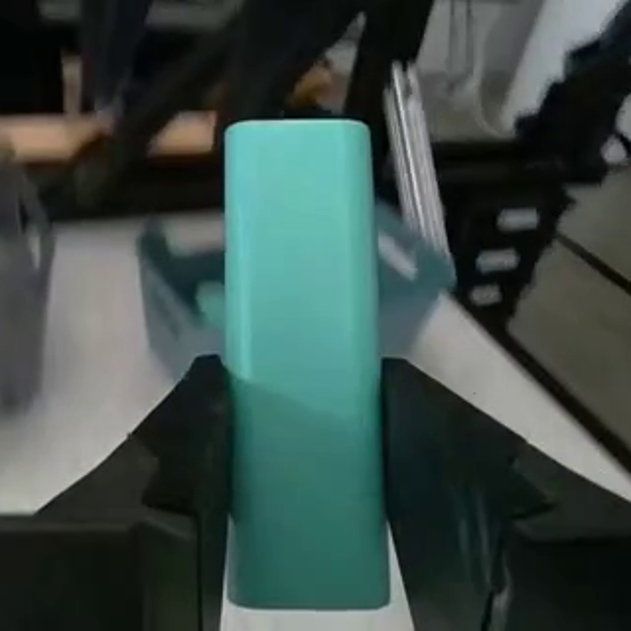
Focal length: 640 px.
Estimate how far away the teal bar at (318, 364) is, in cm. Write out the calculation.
True size ≈ 2.3 cm
Edge pixels: (227, 367), (379, 363)
Size in pixels = sqrt((379 - 227)^2 + (367 - 363)^2) = 152 px
Distance = focal length * true size / size in pixels = 640 * 2.3 / 152 = 9.7 cm
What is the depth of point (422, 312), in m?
0.334
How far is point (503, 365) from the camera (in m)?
0.371
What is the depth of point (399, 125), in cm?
45.1
